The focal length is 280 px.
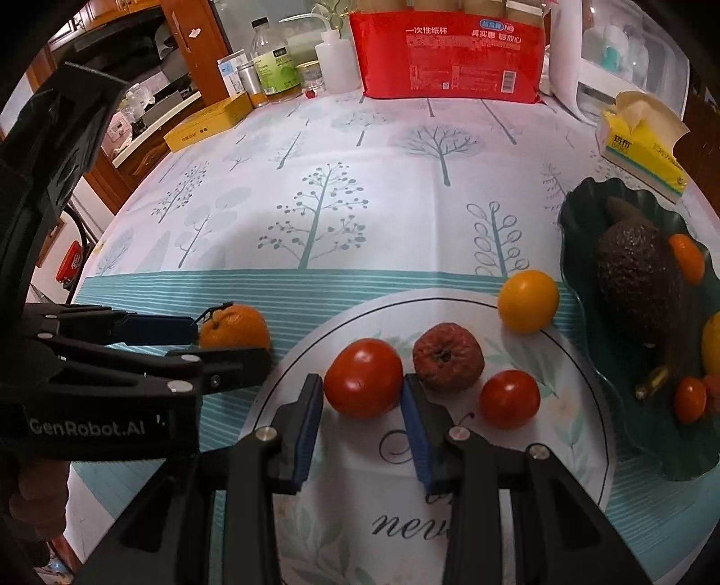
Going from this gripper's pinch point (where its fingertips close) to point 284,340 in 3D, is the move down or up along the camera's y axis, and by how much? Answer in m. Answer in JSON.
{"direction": "up", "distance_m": 0.019}

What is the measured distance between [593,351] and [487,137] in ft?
0.804

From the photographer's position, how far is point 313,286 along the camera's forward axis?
16.7cm

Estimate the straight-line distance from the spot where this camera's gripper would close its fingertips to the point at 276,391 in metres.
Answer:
0.047

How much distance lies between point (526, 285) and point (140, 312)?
11.32 inches

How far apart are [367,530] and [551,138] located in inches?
15.84

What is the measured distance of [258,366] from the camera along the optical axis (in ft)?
0.388

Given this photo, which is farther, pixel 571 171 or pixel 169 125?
pixel 169 125

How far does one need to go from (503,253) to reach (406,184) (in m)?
0.096

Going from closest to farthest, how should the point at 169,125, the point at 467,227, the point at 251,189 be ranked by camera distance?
the point at 467,227 < the point at 251,189 < the point at 169,125

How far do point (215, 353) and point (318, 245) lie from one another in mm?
108

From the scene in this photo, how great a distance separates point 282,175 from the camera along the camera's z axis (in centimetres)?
24.0

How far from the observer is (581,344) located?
11.8 cm

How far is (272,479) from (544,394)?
0.416 ft

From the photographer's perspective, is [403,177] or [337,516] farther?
[403,177]

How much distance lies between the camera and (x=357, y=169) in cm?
22.3

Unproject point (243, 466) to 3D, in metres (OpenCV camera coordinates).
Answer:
(-0.032, 0.043, 0.061)

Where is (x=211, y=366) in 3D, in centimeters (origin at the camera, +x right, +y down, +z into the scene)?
(-5.7, 2.1, 9.2)

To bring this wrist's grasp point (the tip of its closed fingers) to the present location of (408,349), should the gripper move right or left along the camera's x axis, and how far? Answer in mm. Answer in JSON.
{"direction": "right", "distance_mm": 23}

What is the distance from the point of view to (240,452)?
0.067 metres

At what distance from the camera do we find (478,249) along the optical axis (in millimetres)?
160

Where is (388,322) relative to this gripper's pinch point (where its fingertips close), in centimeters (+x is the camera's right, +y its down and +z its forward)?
(1.3, -2.9, 1.7)

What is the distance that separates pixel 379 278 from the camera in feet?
0.528

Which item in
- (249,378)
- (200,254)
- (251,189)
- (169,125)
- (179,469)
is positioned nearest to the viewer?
(179,469)

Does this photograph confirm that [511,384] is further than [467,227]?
No

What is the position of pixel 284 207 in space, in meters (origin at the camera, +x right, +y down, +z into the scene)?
(-0.064, -0.085, 0.212)

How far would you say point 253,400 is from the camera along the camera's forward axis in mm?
137
